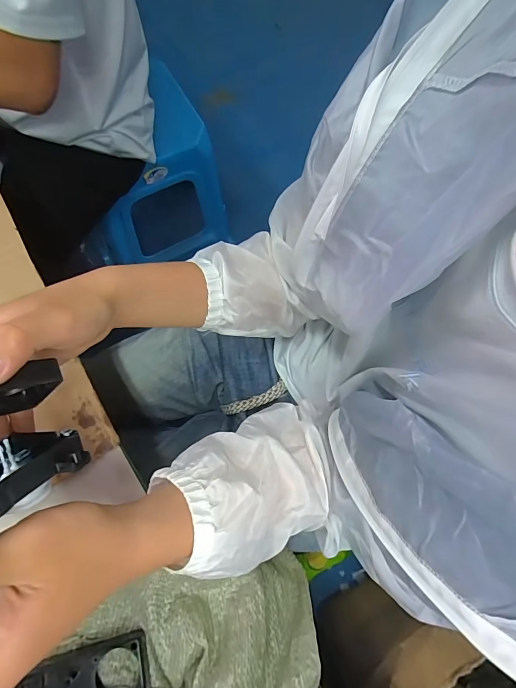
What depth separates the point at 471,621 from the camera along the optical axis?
214 millimetres

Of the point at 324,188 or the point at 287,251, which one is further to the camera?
the point at 287,251

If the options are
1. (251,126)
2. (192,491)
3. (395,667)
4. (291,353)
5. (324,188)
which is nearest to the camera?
(324,188)

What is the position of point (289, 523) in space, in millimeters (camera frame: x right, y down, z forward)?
(27, 155, 323)

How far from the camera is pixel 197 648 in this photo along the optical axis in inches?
11.16

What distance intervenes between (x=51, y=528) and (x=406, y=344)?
10.86 inches

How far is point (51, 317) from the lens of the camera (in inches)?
8.37

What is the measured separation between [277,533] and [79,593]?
16.9 cm

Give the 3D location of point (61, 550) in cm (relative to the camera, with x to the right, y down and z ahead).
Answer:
(-10.4, 10.8, 19.1)

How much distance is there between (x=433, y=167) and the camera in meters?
0.195

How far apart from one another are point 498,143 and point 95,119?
0.568m

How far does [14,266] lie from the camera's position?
0.359 meters

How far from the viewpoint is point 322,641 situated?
0.853 metres

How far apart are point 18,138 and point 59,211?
6.17 inches

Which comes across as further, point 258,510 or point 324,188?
point 258,510

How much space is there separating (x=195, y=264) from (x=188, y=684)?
346mm

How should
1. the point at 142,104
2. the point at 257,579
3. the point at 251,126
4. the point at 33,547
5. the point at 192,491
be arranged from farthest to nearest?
the point at 251,126
the point at 142,104
the point at 257,579
the point at 192,491
the point at 33,547

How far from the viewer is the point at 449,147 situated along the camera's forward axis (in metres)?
0.188

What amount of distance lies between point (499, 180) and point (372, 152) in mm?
72

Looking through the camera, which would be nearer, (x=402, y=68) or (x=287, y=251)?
(x=402, y=68)

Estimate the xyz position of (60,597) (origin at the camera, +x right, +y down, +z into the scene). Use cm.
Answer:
(-10.1, 12.8, 18.6)

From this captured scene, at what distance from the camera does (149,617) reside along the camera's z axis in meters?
0.288

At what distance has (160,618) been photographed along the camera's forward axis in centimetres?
29.2
